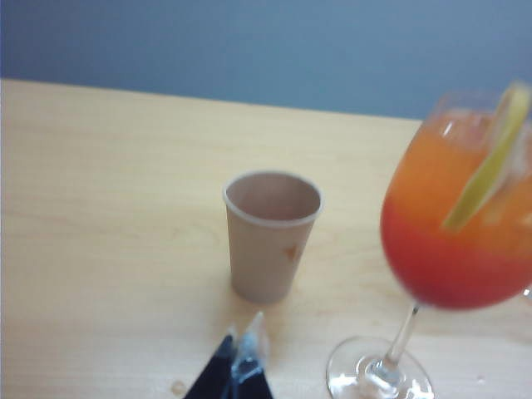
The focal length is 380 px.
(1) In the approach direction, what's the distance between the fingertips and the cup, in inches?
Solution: Around 8.4 in.
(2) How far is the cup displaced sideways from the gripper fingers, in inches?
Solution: 0.3 in to the right.
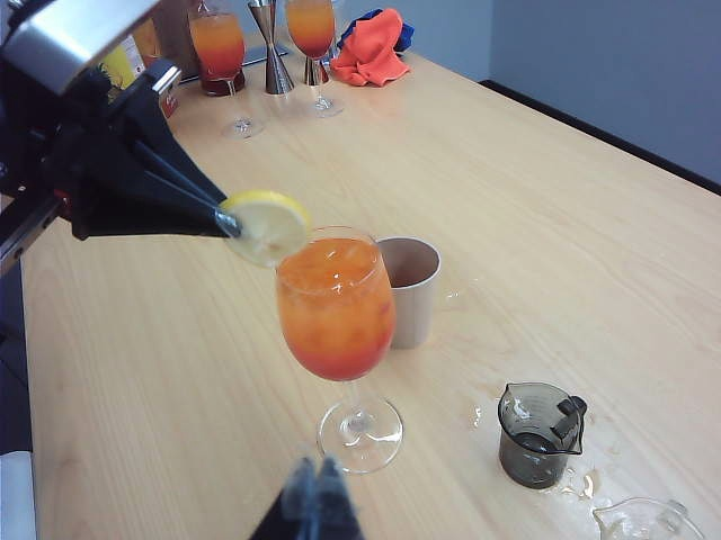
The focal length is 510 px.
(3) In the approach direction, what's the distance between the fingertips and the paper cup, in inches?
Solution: Around 14.5 in.
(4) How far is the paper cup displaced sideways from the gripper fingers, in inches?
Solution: 1.8 in to the right.
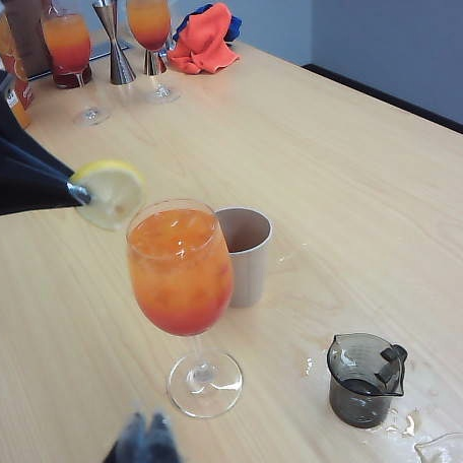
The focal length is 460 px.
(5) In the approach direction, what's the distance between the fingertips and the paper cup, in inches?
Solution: Around 14.8 in.
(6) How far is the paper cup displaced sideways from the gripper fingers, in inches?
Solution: 2.3 in to the right.
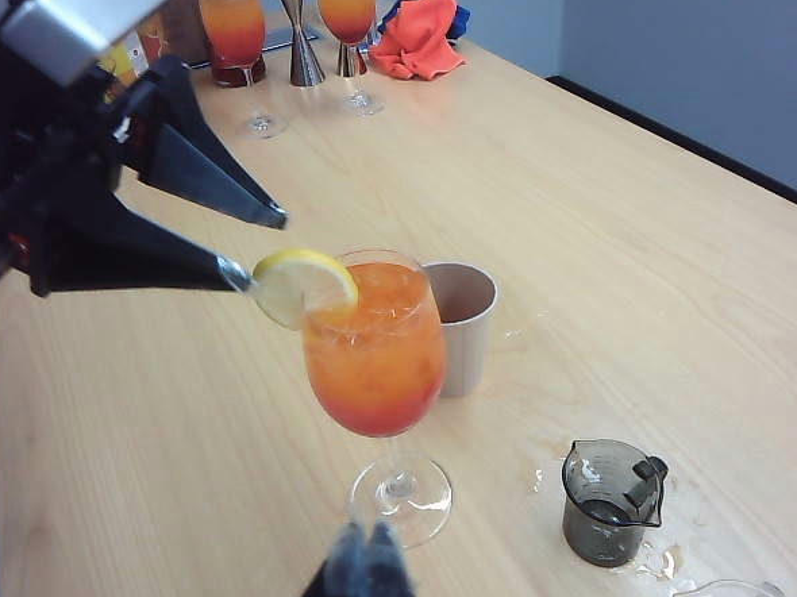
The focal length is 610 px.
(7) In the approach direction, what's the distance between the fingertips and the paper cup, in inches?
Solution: Around 14.4 in.
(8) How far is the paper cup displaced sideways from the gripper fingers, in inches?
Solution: 1.3 in to the right.
